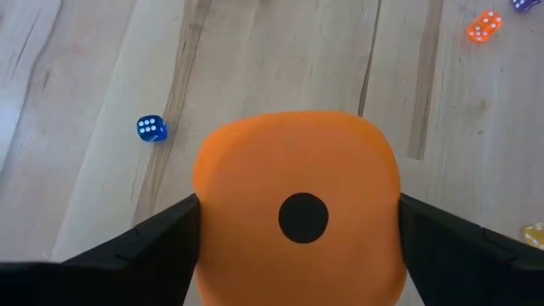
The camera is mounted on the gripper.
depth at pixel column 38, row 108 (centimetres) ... 18.7
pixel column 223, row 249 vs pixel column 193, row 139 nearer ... pixel column 223, row 249
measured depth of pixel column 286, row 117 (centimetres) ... 10.0
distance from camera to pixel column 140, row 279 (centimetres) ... 6.2
